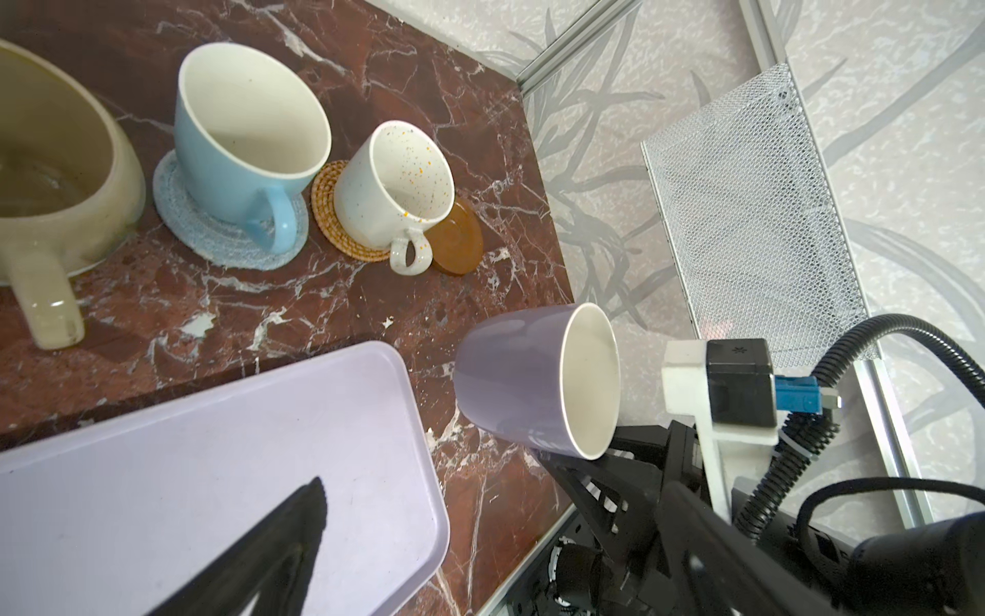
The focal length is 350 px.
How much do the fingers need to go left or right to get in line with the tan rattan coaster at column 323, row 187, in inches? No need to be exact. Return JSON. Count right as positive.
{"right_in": -7}
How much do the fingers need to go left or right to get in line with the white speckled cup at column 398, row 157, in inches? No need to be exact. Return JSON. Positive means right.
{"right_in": -4}
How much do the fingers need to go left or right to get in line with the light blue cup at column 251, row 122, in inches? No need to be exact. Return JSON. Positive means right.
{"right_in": -7}
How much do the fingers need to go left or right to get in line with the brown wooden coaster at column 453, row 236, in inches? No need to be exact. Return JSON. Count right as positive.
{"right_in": -2}
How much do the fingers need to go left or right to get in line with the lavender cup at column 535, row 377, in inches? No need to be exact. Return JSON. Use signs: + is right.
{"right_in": 1}
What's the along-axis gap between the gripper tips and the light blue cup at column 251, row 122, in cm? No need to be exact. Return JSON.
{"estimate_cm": 24}
